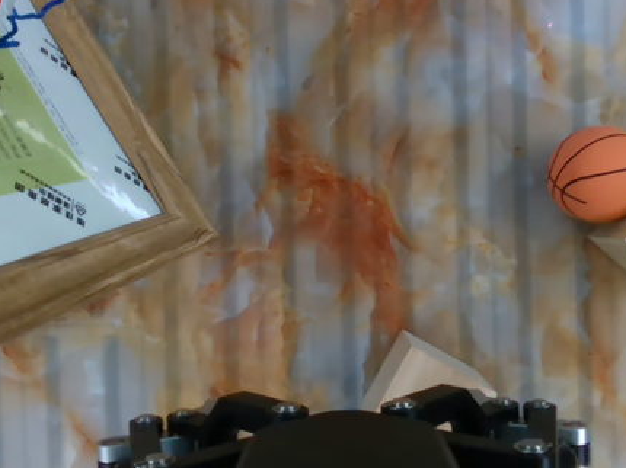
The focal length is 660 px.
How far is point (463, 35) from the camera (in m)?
0.448
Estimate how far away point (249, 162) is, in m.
0.449
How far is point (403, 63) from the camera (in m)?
0.448
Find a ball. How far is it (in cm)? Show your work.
Location: (600, 164)
Edges: (599, 127), (599, 223)
Size in pixels = 223 - 127 = 96 px
Physical size: about 5.9 cm
Distance from the camera = focal length * physical size / size in pixels = 660 * 5.9 / 96 = 40.6 cm
